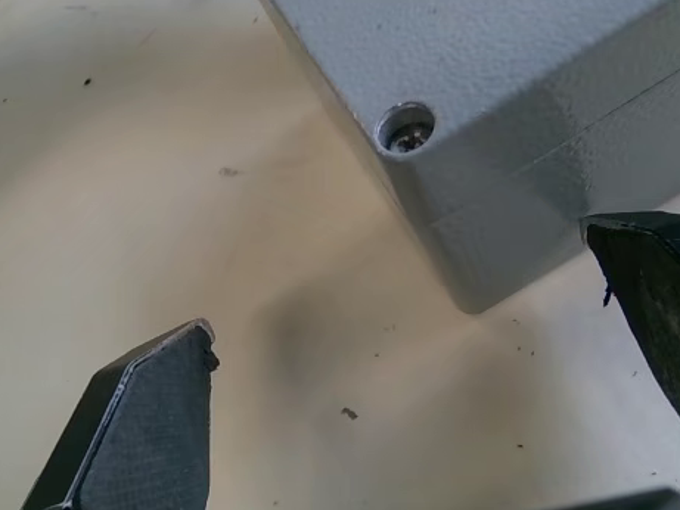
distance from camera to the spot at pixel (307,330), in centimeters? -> 13.6 cm.
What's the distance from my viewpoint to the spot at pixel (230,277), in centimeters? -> 14.9 cm.
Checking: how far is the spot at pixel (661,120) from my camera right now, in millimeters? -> 94 mm.
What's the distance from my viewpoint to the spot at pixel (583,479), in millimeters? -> 106 mm.
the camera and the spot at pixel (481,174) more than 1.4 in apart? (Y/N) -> Y.
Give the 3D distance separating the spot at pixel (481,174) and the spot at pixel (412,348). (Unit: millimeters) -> 54 mm.
